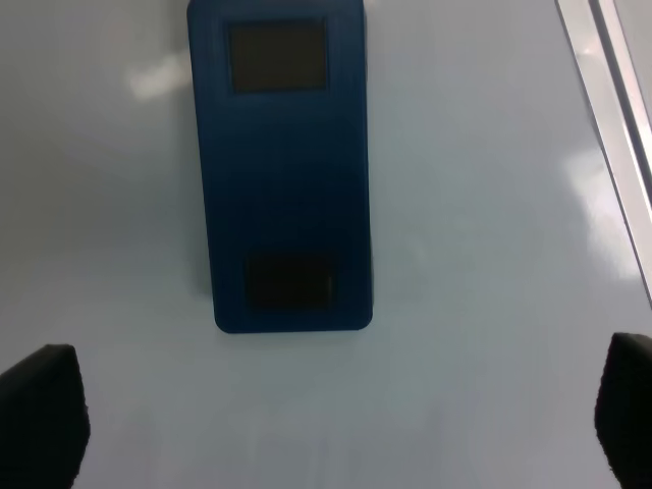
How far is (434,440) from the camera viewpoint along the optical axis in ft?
0.77

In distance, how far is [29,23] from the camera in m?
0.21

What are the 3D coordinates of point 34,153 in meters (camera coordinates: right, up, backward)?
(-0.104, 0.033, -0.222)

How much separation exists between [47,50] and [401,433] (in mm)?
187

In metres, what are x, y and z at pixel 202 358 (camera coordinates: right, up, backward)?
(-0.047, -0.042, -0.232)

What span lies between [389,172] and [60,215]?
0.391 feet

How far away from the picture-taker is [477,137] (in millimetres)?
216

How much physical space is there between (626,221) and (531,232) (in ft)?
0.11

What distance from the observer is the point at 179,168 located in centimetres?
22.2

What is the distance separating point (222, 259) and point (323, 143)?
1.97 inches

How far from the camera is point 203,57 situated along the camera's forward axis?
0.19 metres

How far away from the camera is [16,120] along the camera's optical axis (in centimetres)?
22.1

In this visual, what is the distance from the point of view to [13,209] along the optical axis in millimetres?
226

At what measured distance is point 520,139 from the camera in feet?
0.71

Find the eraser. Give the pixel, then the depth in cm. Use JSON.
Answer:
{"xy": [280, 164], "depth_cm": 19.6}
